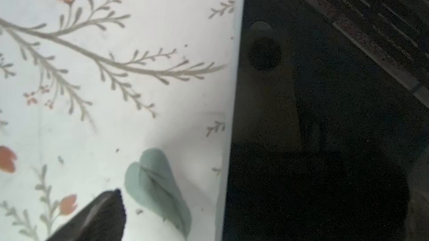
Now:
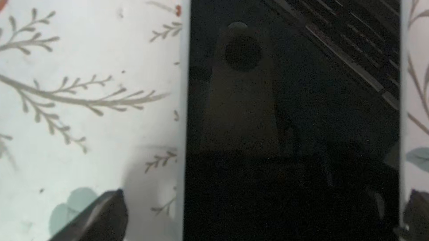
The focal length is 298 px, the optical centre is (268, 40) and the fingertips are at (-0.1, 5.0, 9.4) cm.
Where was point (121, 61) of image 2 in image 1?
[183, 36]
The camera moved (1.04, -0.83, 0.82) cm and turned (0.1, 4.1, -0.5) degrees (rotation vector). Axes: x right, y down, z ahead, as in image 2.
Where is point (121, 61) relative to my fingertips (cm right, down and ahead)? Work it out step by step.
In image 1: (183, 36)
Lens distortion: small
Without the rotation = (183, 36) rotated by (-0.1, -4.1, 0.5) degrees = (159, 36)
Shift in x = 159 - 121 = 38 px
Pixels from centre = 159 - 268 = -109 px
Depth = (focal length * move right - pixels from centre * move ahead) / shift = (298 * 1.04 - (-109) * 0.82) / 38 = (309.92 - (-89.38)) / 38 = 399.3 / 38 = 10.5 cm
Right of the camera = (x - centre x) * depth / focal length = (121 - 268) * 10.5 / 298 = -5.2 cm
Down from the camera = (y - centre y) * depth / focal length = (61 - 40) * 10.5 / 298 = 0.7 cm
From the fingertips = (right, down, depth) - fingertips = (-5.2, 0.7, 10.5) - (-0.1, 5.0, 9.4) = (-5.1, -4.3, 1.1) cm
Between the fingers? no
